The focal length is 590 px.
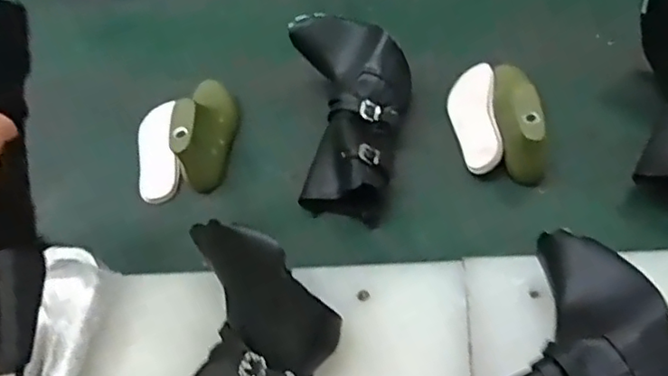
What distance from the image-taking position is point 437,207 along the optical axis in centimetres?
62.5

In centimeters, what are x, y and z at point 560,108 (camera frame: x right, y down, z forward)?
(25.9, -9.1, 66.9)

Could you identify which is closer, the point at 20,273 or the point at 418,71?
the point at 20,273

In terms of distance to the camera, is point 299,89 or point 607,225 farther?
point 299,89

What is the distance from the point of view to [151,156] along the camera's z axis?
2.388 feet

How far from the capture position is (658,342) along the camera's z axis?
0.399 m

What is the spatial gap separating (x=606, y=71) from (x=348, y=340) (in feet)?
1.487

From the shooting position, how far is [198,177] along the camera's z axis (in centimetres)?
67.0

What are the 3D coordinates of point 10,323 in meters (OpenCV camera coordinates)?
(-0.186, 0.078, 0.348)

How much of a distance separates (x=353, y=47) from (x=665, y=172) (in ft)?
1.159

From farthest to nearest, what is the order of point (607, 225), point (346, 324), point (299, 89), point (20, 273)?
point (299, 89)
point (607, 225)
point (346, 324)
point (20, 273)

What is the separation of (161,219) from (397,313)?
0.980 feet

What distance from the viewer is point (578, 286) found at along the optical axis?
1.462 ft

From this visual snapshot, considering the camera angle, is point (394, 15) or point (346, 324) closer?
point (346, 324)

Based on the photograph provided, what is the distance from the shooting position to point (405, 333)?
499 millimetres

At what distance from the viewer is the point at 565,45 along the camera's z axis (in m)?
0.740

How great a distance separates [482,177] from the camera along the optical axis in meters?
0.632

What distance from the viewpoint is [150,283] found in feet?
1.837

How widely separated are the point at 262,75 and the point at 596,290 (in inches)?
20.70

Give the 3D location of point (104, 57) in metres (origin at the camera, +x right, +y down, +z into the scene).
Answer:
(-0.325, -0.185, 0.877)

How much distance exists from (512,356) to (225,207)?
34.9 centimetres

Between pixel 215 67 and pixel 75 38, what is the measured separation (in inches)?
9.32

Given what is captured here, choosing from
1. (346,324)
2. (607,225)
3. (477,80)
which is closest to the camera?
(346,324)
